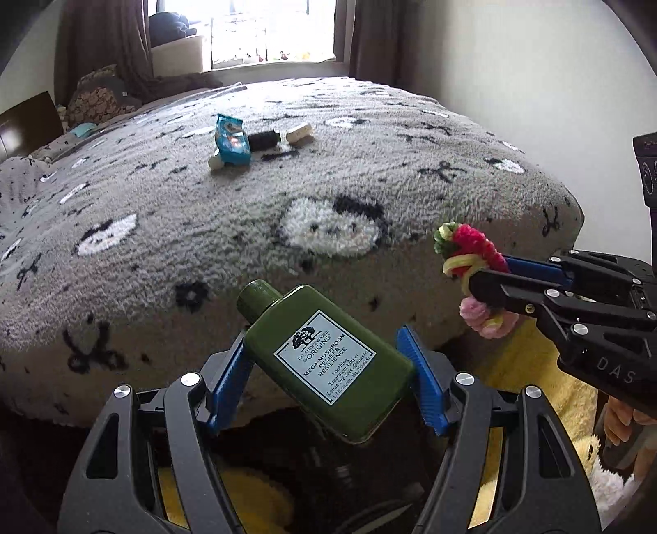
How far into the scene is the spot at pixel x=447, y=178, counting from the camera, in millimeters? 275
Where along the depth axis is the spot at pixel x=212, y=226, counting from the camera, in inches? 8.0
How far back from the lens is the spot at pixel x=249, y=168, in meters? 0.285
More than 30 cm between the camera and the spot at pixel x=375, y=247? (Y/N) N.
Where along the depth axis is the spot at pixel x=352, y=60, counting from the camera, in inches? 54.0
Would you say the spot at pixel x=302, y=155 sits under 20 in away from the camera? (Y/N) Y.
